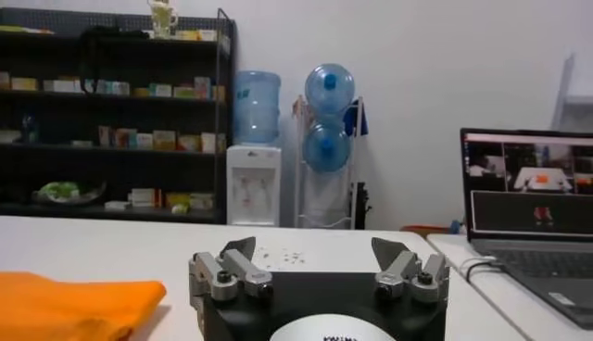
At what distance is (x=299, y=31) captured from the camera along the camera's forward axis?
1.944 metres

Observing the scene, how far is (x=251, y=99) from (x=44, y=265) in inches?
52.88

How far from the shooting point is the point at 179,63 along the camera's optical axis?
76.69 inches

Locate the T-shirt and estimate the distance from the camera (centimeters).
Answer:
(66, 303), 36.3 centimeters

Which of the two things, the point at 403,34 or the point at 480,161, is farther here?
the point at 403,34

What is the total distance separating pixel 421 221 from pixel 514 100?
3.329ft

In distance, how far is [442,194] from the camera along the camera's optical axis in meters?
2.098

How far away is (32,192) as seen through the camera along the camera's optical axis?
1.868 metres

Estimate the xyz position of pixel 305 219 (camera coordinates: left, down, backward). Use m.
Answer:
(-0.035, 0.313, -2.010)

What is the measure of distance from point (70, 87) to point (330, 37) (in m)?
1.626

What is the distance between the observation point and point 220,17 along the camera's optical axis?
190.5cm

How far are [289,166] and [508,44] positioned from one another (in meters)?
1.635

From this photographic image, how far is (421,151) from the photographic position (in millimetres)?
2057

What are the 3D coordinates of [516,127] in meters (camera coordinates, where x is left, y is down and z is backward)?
(-1.466, -0.300, -2.035)

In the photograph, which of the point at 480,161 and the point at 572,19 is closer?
the point at 480,161

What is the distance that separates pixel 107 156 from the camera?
2025mm

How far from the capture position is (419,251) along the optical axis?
1.970 feet
